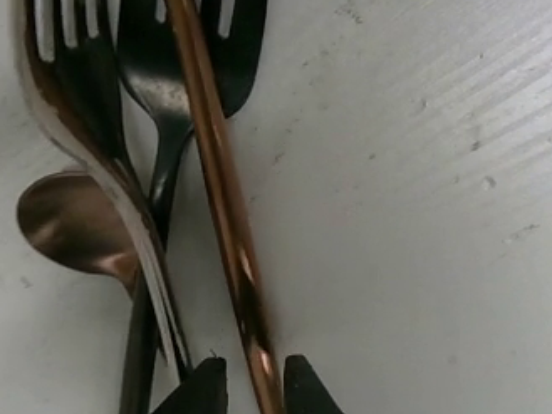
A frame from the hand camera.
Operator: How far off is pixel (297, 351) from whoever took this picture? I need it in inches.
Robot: about 6.2 inches
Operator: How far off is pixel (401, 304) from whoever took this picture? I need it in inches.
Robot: about 5.9 inches
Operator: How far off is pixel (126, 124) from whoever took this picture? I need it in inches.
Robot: about 5.3 inches
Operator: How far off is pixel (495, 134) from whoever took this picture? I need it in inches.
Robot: about 5.2 inches
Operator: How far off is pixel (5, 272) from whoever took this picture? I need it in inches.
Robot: about 6.1 inches
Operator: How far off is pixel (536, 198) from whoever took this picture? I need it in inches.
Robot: about 5.4 inches
